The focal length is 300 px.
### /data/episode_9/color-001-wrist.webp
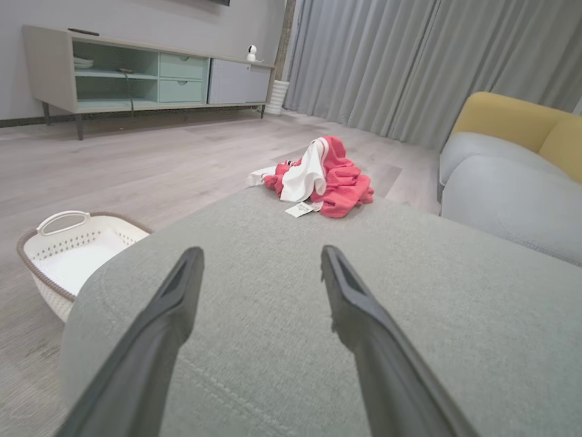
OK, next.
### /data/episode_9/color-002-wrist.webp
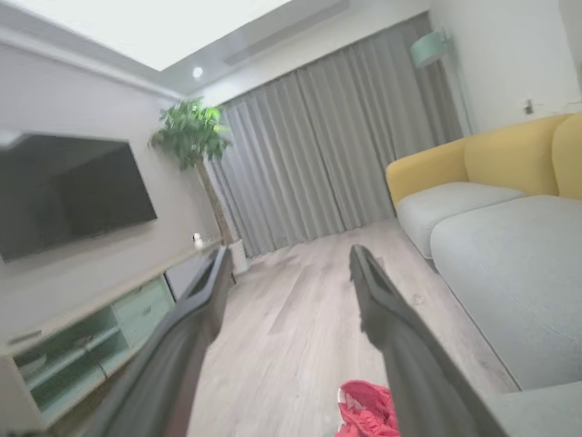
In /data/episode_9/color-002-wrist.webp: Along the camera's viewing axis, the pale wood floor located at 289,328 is 1.7 metres out.
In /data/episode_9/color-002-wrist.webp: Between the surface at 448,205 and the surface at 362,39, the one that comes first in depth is the surface at 448,205.
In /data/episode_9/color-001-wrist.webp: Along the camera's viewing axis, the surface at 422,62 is 3.4 metres out.
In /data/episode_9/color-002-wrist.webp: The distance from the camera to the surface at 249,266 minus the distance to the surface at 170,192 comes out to 0.6 metres.
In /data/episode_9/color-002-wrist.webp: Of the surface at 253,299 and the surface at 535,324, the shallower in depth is the surface at 535,324.
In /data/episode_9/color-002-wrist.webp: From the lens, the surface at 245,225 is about 4.1 metres away.
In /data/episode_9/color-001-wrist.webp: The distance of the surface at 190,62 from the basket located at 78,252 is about 1.7 metres.
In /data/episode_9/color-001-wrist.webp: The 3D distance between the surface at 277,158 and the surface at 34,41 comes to 1.4 metres.
